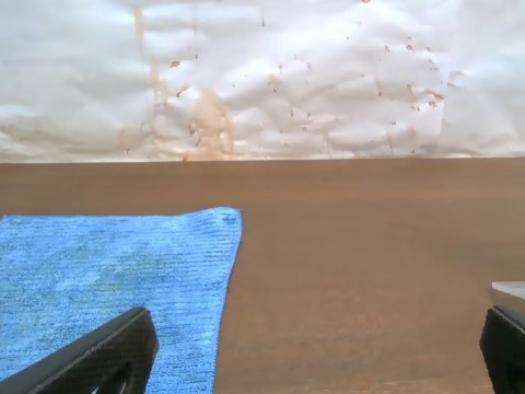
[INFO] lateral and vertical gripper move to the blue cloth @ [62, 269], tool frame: 27 centimetres to the left / 15 centimetres down
